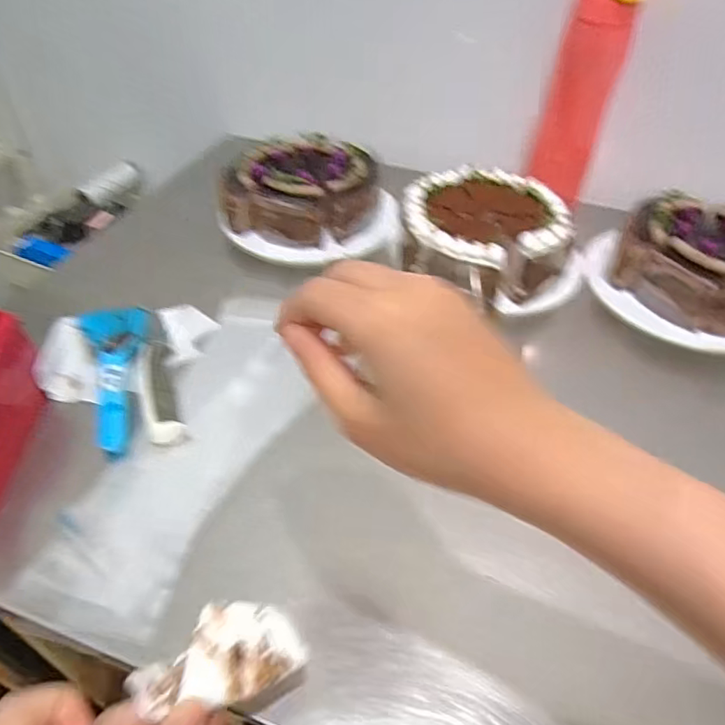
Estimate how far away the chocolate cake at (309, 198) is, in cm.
64.7
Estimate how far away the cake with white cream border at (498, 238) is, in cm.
59.2
